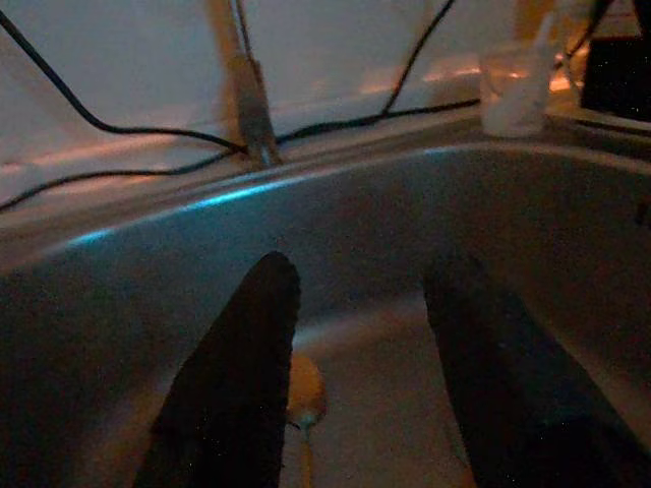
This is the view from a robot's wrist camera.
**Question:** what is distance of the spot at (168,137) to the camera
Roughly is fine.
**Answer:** Roughly 38 cm

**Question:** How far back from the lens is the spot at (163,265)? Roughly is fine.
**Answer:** Roughly 33 cm

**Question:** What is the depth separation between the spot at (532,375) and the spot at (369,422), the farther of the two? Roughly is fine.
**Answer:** Roughly 28 cm

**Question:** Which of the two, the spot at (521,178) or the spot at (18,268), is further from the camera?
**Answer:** The spot at (521,178)

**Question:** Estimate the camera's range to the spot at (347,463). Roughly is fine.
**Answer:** Roughly 32 cm

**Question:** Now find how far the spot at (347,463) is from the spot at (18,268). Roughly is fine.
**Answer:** Roughly 28 cm

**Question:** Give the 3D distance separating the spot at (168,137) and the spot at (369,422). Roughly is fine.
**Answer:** Roughly 31 cm

